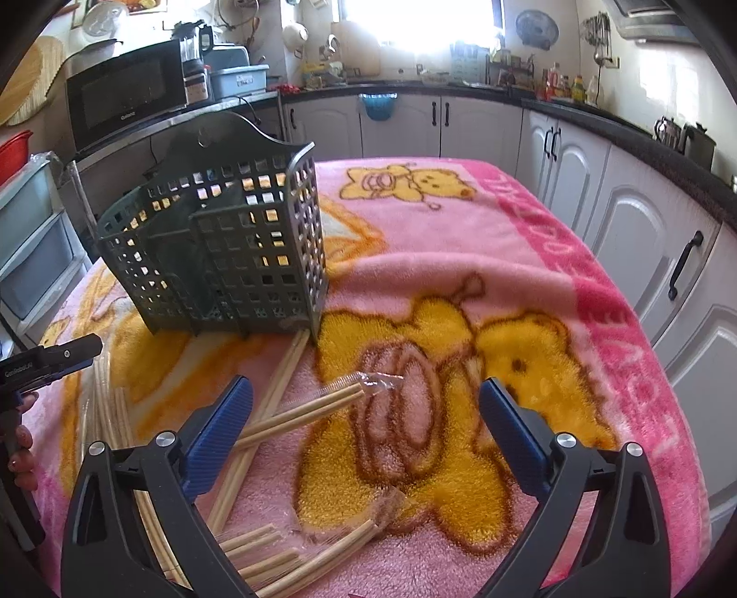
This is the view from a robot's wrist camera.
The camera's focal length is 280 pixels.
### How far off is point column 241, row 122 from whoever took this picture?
15.6 centimetres

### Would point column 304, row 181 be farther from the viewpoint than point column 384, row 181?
no

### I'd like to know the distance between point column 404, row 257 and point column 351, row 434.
15.6 centimetres

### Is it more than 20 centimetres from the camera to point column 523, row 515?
no

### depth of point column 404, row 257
24.5 centimetres

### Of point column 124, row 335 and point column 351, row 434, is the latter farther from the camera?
no

